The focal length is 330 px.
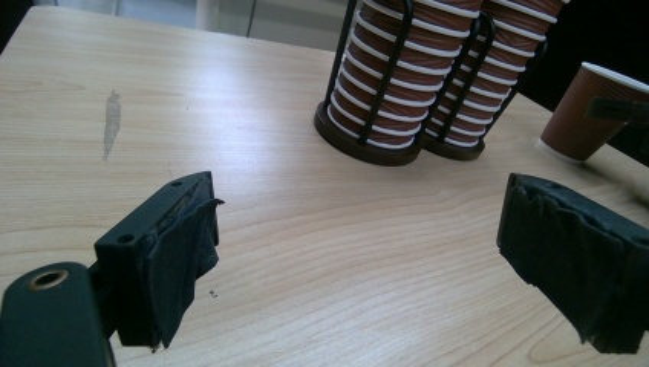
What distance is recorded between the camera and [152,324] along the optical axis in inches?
2.59

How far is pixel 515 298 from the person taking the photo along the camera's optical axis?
0.206m

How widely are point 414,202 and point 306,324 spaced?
0.140 metres

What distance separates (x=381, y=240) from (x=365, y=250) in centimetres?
1.6

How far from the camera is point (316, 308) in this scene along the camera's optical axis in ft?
0.532

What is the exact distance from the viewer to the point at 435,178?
0.300 m

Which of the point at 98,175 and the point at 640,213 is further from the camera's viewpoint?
the point at 640,213

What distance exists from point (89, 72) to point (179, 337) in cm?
25.2

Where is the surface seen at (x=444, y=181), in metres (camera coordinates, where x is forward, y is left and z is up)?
(0.302, -0.109, 0.002)

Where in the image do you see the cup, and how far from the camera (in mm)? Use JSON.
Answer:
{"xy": [582, 115], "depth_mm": 403}

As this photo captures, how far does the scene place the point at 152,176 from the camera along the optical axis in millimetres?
202

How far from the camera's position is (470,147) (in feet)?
1.144

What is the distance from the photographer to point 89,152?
0.203m

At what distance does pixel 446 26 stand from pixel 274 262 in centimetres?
19.3

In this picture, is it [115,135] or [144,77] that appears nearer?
[115,135]

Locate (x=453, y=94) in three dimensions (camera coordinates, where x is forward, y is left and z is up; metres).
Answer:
(0.317, -0.123, 0.086)

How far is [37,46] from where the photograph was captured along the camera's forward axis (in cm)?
28.4

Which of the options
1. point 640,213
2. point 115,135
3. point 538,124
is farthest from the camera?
point 538,124
